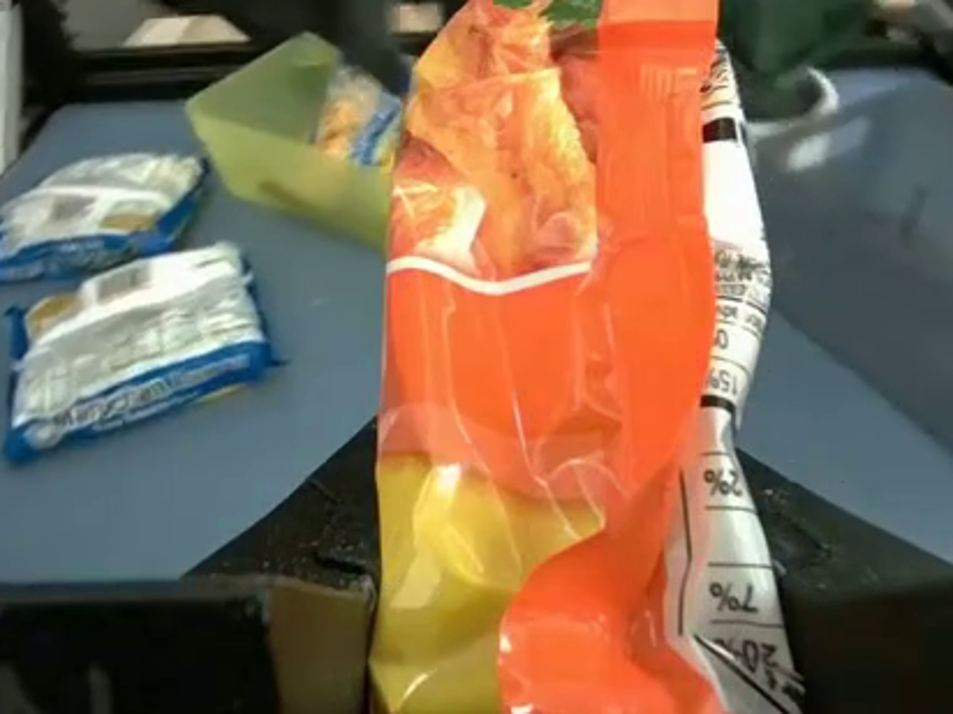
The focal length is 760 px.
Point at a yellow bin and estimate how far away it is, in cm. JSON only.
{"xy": [246, 146], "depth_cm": 47.5}
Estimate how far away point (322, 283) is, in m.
0.451
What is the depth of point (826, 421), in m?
0.351
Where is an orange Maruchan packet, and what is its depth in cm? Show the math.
Location: (549, 246)
Edges: (386, 307), (712, 304)
Apparent size = √((712 - 386)² + (307 - 304)²) = 326 px
Actual size ≈ 3.1 cm
Distance = focal length × actual size / apparent size = 760 × 3.1 / 326 = 7.2 cm
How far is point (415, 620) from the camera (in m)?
0.062
